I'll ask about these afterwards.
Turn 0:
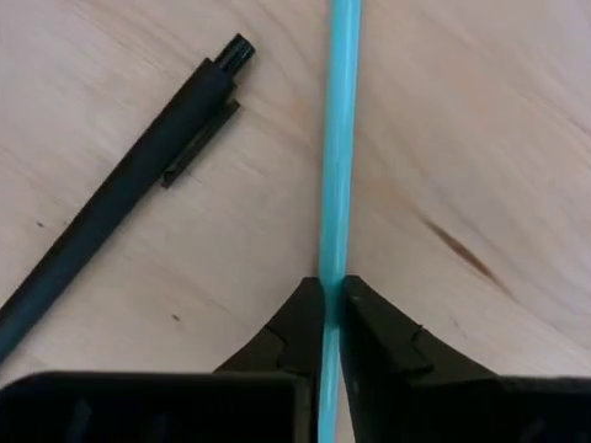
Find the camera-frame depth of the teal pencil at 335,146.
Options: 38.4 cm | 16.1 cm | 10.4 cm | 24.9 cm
10.4 cm
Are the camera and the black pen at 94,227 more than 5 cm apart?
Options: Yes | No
Yes
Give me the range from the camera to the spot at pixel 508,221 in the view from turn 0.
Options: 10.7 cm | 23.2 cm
10.7 cm
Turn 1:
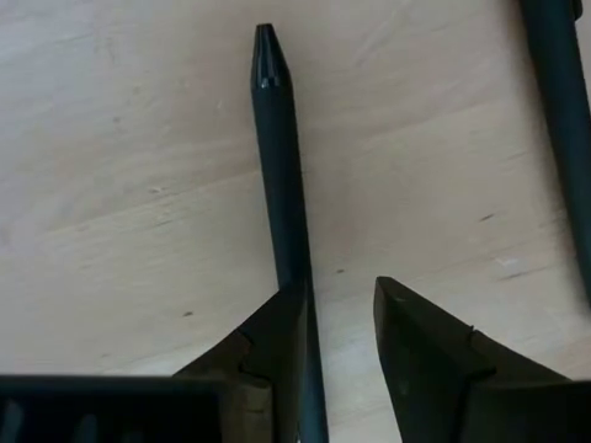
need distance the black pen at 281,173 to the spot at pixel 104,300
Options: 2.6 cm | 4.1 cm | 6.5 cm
6.5 cm
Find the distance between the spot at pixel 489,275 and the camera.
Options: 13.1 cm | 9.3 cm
13.1 cm
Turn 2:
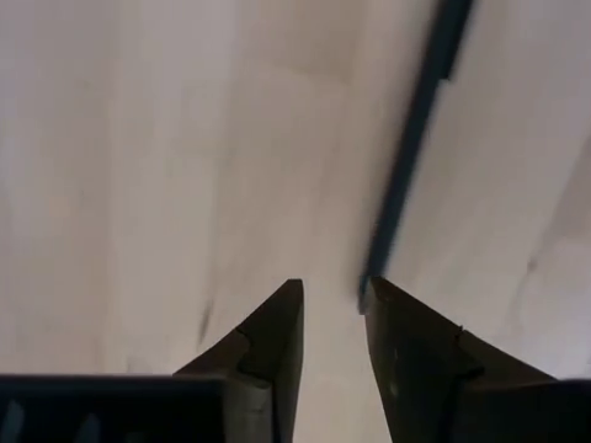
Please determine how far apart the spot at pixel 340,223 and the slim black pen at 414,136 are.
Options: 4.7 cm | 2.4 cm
4.7 cm
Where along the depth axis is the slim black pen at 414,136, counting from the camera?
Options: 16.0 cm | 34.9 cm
16.0 cm
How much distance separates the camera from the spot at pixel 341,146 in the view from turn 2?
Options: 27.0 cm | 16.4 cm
16.4 cm
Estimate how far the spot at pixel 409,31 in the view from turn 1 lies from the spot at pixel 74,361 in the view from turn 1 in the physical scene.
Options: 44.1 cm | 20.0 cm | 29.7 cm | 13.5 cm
13.5 cm
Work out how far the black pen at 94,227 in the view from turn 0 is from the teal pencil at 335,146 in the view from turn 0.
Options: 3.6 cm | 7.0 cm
7.0 cm
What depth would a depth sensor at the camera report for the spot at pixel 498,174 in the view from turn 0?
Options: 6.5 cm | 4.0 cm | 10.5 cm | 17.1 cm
10.5 cm
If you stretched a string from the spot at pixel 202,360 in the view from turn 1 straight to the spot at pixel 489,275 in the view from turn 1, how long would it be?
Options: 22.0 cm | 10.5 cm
10.5 cm
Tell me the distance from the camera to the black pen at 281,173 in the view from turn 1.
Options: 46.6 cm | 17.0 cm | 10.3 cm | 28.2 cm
10.3 cm
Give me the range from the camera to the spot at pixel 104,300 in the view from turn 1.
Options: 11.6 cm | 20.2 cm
11.6 cm
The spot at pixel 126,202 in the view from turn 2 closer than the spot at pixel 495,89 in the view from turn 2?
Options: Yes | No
No
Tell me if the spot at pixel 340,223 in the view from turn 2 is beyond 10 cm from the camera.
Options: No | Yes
Yes
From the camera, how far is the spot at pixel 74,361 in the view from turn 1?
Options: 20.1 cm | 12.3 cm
12.3 cm
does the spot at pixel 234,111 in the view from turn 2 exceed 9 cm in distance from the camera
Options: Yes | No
Yes
